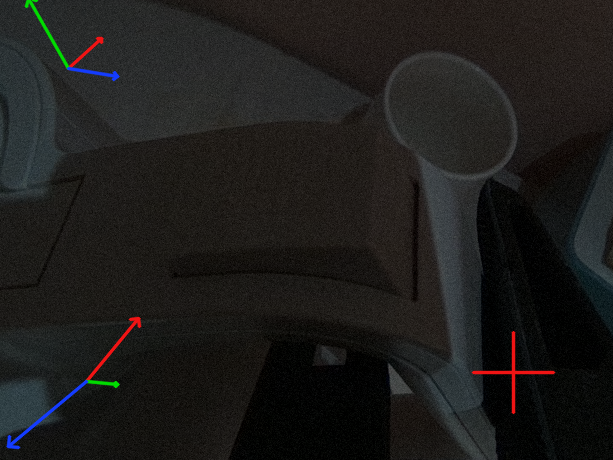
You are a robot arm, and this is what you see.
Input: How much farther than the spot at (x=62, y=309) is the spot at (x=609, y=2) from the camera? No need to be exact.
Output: 7 inches.
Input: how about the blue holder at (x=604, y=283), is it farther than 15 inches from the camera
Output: No.
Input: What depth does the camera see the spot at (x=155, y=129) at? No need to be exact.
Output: 13 inches.
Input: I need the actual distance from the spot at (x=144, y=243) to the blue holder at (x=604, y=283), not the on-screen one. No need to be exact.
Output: 10 inches.
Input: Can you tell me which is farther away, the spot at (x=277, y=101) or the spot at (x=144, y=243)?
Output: The spot at (x=277, y=101).
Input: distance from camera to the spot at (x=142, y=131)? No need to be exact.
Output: 13 inches.
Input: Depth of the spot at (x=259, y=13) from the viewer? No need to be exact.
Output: 14 inches.
